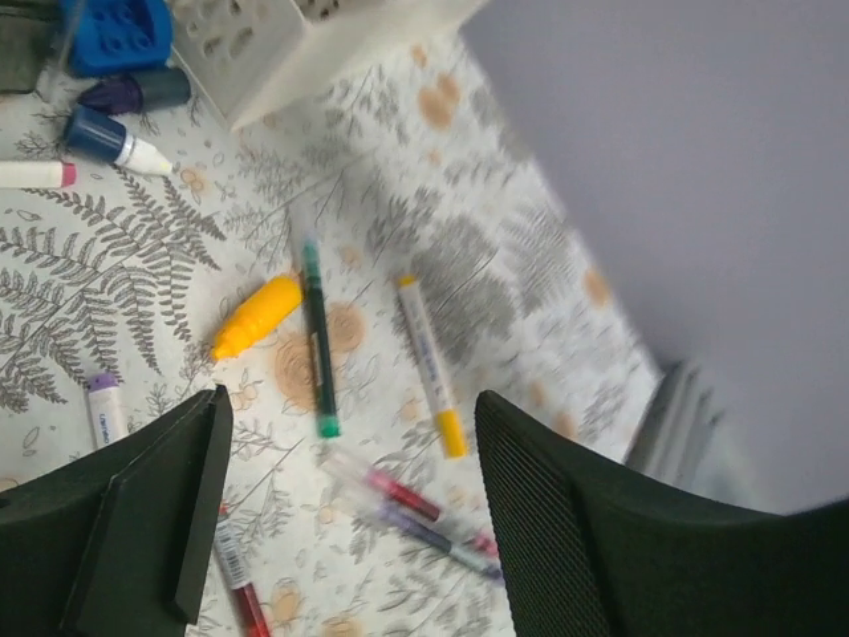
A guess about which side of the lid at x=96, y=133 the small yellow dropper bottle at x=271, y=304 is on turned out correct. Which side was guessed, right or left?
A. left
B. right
B
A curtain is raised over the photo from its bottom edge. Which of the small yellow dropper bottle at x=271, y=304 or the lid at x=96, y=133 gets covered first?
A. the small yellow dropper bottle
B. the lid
A
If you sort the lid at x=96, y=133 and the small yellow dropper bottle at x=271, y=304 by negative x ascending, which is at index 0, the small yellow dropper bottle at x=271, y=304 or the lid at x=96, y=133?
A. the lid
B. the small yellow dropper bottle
B
